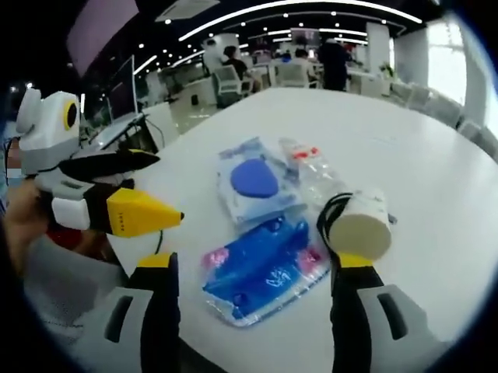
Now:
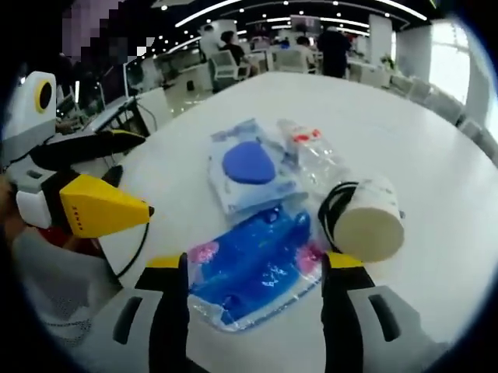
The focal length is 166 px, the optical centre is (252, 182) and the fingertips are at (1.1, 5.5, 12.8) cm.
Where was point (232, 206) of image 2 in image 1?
[240, 217]
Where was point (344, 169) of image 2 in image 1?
[339, 182]
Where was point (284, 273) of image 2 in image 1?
[287, 274]
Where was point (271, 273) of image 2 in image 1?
[275, 273]
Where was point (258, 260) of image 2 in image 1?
[263, 263]
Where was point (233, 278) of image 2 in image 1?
[241, 278]
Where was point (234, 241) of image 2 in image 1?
[242, 247]
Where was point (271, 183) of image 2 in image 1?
[274, 196]
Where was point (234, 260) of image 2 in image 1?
[242, 263]
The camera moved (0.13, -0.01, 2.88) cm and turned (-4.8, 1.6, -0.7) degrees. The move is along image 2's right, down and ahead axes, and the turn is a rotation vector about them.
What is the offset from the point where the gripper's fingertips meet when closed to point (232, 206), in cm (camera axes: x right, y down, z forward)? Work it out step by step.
Match in image 1: (240, 217)
Lens distortion: small
Without the rotation = (240, 217) rotated by (4.8, -1.6, 0.7) degrees = (235, 203)
Shift in x = 235 - 232 = 3 px, too small to triangulate
Depth by eye ≈ 20.2 cm
Right of the camera ≈ -2.6 cm
Down from the camera ≈ 2.9 cm
From the fingertips = (right, down, depth) - fingertips = (-2.6, 2.9, 20.2) - (1.1, 5.5, 12.8) = (-3.7, -2.6, 7.4) cm
Is that point where the fingertips would close? no
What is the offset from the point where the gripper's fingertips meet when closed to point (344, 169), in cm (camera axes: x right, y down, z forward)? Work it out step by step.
Match in image 1: (339, 182)
Lens distortion: too large to triangulate
Depth by eye ≈ 19.1 cm
Right of the camera ≈ 11.8 cm
Down from the camera ≈ -1.8 cm
From the fingertips = (right, down, depth) - fingertips = (11.8, -1.8, 19.1) - (1.1, 5.5, 12.8) = (10.7, -7.3, 6.3) cm
Is that point where the fingertips would close? no
